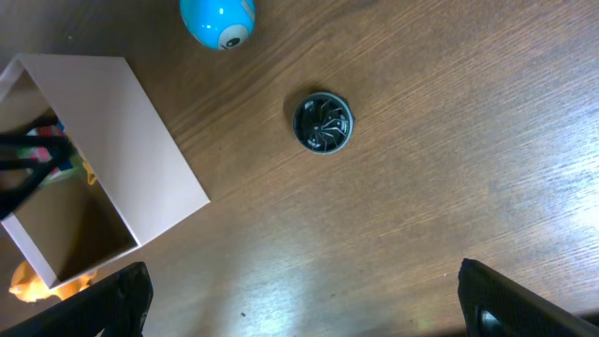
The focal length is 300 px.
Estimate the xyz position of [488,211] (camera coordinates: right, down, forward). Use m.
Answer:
(0.162, 0.037, 0.255)

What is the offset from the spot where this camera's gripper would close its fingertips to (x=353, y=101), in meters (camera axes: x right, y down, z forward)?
(0.050, -0.092, 0.171)

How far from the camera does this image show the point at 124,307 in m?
0.082

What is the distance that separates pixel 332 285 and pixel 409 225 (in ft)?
0.365

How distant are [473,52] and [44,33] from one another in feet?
1.537

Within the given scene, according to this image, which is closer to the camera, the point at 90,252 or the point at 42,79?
the point at 42,79

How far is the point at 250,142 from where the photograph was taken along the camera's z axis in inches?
12.33

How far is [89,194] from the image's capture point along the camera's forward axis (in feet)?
1.374

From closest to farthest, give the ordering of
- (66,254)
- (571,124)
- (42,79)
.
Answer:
(571,124), (42,79), (66,254)

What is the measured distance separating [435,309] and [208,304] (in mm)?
286

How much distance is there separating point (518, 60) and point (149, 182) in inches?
12.75

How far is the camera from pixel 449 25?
225 mm

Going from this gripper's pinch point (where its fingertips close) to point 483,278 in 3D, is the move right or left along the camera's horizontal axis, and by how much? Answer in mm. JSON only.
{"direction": "right", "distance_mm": 51}

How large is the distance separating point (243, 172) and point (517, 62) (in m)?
0.256

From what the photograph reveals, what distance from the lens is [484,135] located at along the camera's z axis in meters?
0.239

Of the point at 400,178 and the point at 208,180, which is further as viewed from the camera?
the point at 208,180

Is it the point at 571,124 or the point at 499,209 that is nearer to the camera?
the point at 571,124

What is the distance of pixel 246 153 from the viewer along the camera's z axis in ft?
1.046

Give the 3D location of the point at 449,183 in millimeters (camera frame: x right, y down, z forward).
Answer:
(131, 13, 258)

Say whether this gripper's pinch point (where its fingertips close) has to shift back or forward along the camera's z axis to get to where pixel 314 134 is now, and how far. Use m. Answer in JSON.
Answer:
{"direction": "forward", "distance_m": 0.167}

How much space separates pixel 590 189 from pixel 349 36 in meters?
0.218

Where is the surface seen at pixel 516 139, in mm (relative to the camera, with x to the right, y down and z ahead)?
(169, -22, 232)

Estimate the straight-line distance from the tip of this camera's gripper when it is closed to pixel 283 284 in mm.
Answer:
280

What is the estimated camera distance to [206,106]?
318mm

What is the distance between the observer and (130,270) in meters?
0.086

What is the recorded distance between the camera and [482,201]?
0.833 ft

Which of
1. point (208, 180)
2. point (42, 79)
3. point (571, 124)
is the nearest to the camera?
point (571, 124)
